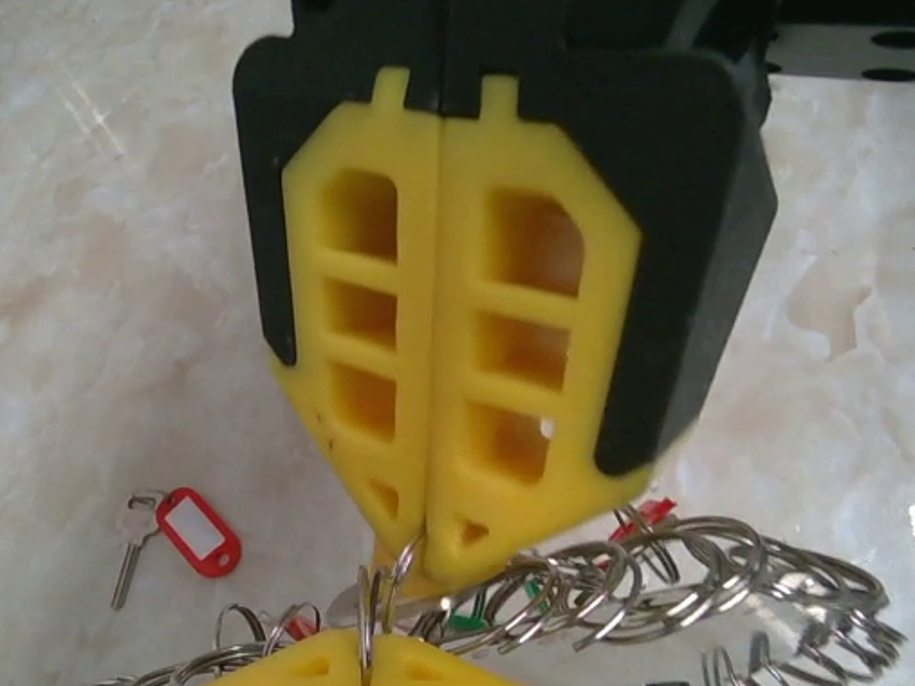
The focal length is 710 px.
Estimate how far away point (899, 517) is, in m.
0.237
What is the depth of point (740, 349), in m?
0.280
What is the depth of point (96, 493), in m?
0.336
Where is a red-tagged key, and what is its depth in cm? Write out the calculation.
Position in the image: (190, 524)
Edge pixels: (178, 551), (218, 517)
Apparent span = sqrt((218 - 178)^2 + (551 - 517)^2) = 52 px
Physical span ≈ 2.2 cm
Distance from the camera = focal length * physical span / apparent span = 710 * 2.2 / 52 = 30.0 cm
